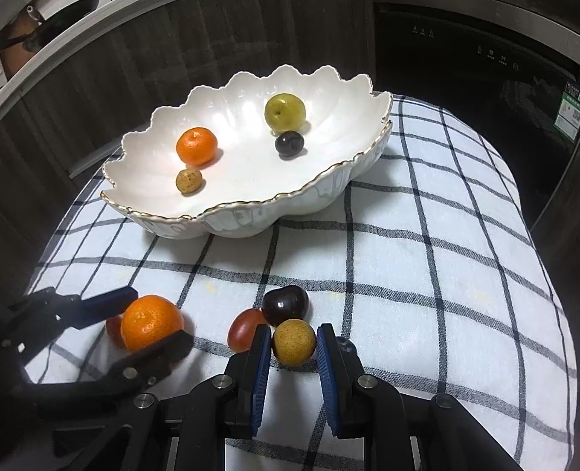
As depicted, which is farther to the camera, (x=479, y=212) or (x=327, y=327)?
(x=479, y=212)

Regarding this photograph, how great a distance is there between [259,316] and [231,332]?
19 mm

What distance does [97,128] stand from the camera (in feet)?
1.79

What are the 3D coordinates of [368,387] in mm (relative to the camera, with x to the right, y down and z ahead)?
(24, 46, 68)

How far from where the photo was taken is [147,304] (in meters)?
0.14

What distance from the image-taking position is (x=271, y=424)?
0.376 feet

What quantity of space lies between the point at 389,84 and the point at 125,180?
0.70m

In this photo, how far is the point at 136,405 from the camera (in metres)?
0.06

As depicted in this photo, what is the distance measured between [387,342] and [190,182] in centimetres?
21.3

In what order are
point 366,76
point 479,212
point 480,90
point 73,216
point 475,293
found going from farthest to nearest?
point 480,90 → point 73,216 → point 366,76 → point 479,212 → point 475,293

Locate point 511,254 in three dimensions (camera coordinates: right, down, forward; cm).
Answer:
(17.1, 1.0, 15.0)

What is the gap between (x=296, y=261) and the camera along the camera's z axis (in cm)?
18.6

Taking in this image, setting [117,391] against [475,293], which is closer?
[117,391]

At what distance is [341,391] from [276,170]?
0.21 m

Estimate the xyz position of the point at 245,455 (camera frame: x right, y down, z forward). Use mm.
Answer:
(-25, 117, 103)

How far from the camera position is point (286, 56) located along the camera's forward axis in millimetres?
595

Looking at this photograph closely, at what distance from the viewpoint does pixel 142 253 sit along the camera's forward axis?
21.6cm

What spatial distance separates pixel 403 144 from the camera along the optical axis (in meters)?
0.26

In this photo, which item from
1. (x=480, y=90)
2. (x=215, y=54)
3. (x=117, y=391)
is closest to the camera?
(x=117, y=391)

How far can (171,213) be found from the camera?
22.6 cm

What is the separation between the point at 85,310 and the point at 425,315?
8.40 inches

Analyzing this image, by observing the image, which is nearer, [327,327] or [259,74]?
[327,327]

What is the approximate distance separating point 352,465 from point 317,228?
0.537ft
